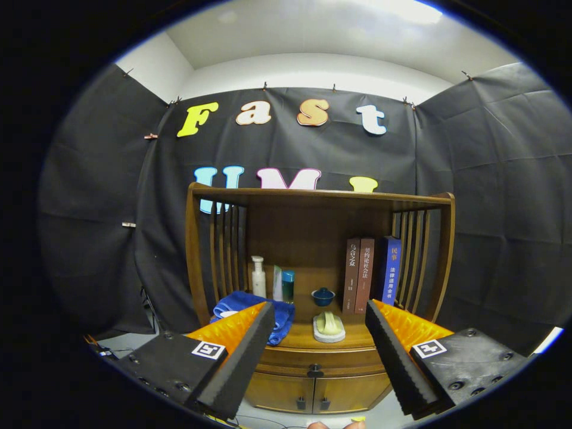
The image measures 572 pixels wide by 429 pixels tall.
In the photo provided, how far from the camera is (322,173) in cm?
103.6

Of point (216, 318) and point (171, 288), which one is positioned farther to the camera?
point (171, 288)

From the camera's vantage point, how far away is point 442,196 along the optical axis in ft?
1.01

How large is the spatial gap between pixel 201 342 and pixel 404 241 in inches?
23.94

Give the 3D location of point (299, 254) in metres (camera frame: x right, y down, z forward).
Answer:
(0.044, 0.159, 0.670)

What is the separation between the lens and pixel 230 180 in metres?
1.05

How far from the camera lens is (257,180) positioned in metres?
1.05

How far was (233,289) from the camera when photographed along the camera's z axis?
562mm

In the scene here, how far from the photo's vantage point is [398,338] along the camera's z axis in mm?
69

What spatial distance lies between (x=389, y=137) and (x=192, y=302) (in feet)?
5.87

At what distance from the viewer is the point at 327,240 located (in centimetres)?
65.9

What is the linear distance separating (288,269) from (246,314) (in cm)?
57.1

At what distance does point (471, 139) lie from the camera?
598 mm

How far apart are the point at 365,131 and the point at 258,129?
661 mm

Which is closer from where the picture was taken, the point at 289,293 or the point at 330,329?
the point at 330,329

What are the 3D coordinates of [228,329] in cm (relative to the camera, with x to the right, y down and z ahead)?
(-3.9, 7.8, 9.6)

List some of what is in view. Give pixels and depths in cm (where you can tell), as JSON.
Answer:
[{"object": "drawer knob", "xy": [315, 370]}, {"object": "white pump bottle", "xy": [259, 277], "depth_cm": 57.3}, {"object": "folded blue towel", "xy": [234, 305], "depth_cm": 42.5}, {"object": "small blue bowl", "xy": [323, 295], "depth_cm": 55.6}, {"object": "scrub brush", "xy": [329, 326], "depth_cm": 36.9}, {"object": "countertop", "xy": [300, 339], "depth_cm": 37.3}]

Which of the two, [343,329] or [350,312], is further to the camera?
[350,312]
